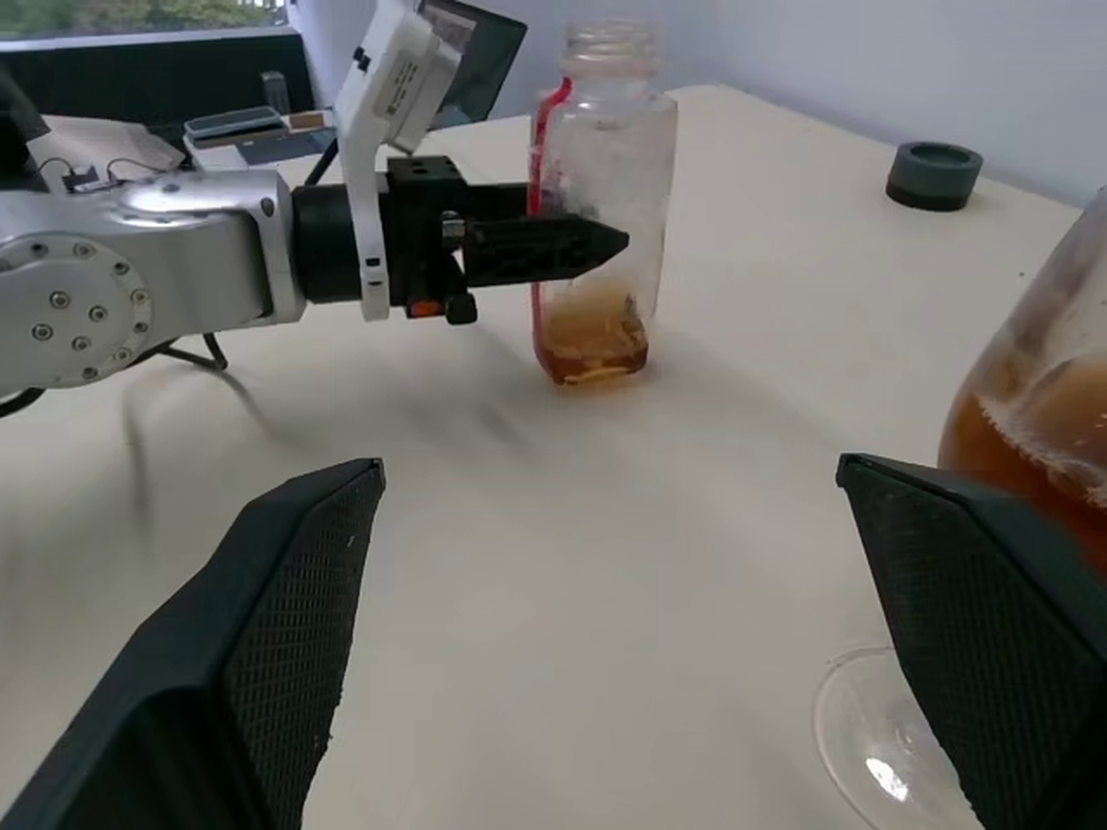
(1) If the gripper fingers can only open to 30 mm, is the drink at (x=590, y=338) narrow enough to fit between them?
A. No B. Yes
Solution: A
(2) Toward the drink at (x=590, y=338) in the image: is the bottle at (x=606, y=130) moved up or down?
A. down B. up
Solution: A
